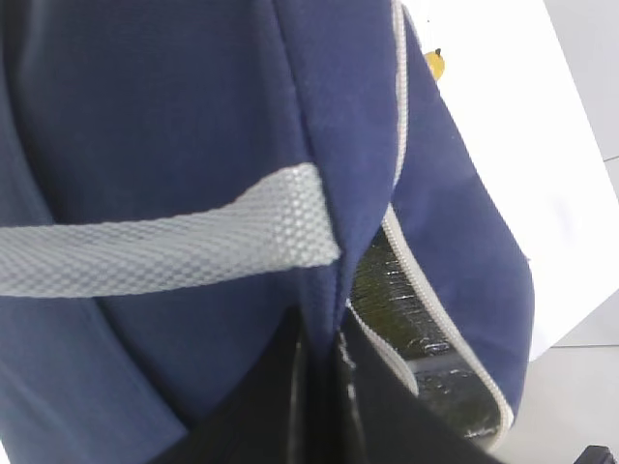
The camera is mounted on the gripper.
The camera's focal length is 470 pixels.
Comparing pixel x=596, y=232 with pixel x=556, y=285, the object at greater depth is pixel x=596, y=232.
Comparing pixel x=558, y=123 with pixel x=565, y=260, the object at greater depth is pixel x=558, y=123.
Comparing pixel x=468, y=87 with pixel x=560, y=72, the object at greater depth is pixel x=560, y=72.
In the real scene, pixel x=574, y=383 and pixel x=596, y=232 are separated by 43 centimeters, point to point.
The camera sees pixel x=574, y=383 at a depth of 99 centimeters.
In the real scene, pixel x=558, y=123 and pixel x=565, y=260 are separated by 24 centimeters, point to point.
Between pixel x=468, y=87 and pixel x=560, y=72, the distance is 30 centimeters.
